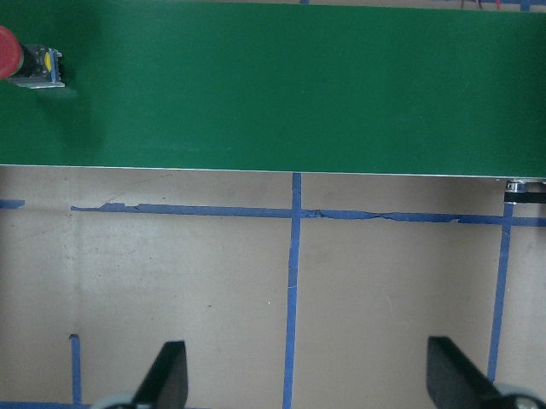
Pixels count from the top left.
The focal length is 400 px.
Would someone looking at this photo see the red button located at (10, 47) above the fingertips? yes
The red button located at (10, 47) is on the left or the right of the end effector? left
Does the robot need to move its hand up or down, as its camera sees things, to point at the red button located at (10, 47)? up
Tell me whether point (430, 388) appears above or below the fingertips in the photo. below
